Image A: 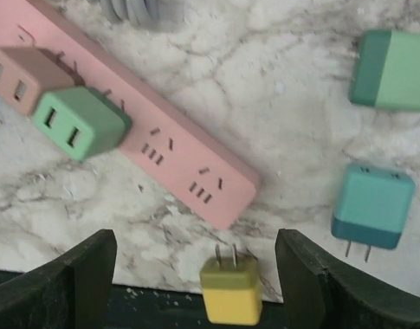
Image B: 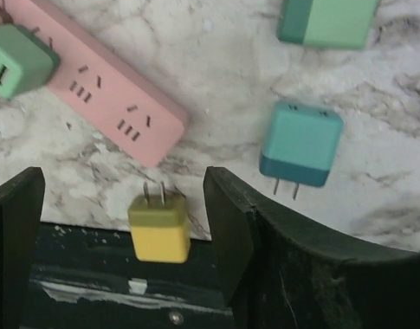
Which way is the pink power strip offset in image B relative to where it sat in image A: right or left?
left
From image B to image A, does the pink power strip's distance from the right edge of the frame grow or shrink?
shrink
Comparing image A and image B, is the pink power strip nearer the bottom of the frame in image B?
no
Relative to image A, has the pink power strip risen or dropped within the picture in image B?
risen
